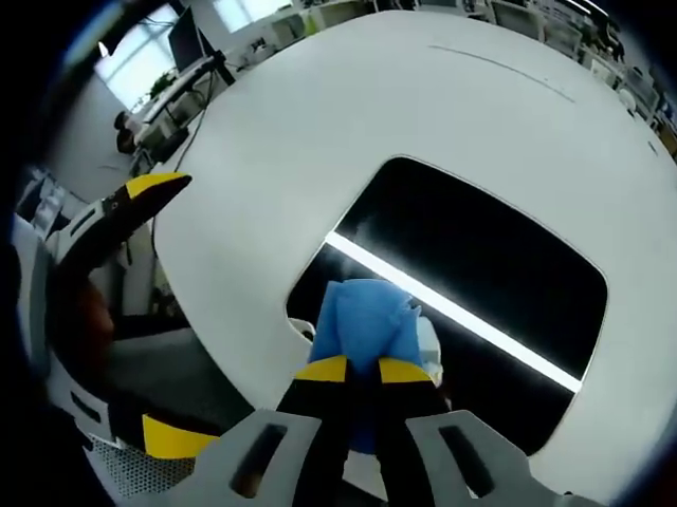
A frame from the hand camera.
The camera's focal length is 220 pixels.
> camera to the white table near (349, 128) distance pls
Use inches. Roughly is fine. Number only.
8
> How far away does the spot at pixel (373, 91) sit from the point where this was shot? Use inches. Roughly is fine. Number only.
9
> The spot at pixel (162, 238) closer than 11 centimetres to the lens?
no
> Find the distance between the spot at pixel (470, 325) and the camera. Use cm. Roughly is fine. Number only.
12
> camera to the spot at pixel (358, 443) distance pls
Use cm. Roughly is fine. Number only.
9
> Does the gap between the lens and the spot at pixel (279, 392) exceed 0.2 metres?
no
